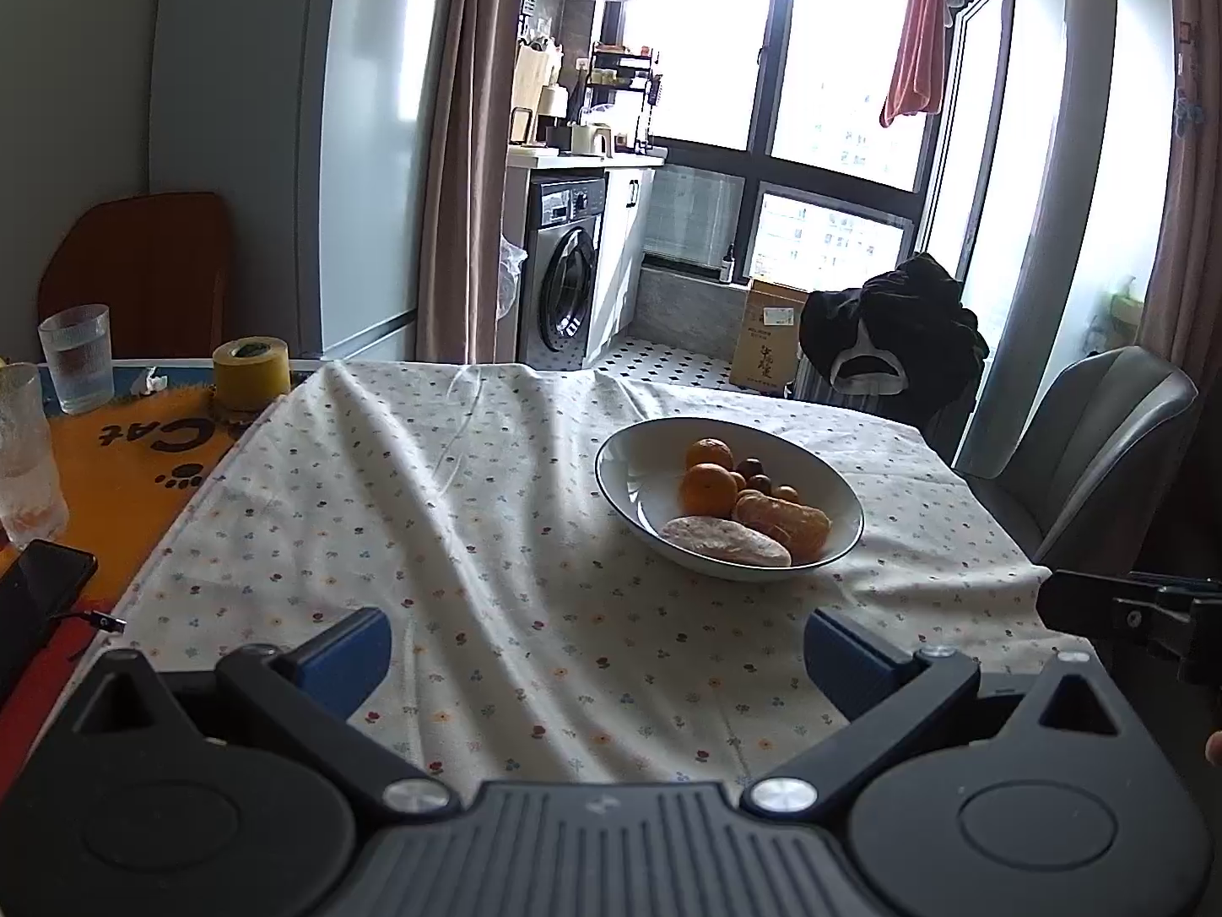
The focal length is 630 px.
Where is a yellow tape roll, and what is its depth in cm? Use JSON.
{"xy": [249, 366], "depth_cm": 52.9}
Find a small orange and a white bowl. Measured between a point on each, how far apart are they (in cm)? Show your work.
Small orange: pixel (708, 491), depth ≈ 45.4 cm
White bowl: pixel (638, 469), depth ≈ 49.8 cm
Difference in the image plane ≈ 5.1 cm
Depth difference = 49.8 − 45.4 = 4.4 cm
Total distance = √(difference in the image plane² + depth difference²) = √(5.1² + 4.4²) = 6.7 cm
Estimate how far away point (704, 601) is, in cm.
40.1
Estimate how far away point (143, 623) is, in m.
0.30
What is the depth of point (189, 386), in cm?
57.1
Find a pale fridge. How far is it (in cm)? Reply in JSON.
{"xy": [300, 30], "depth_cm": 78.0}
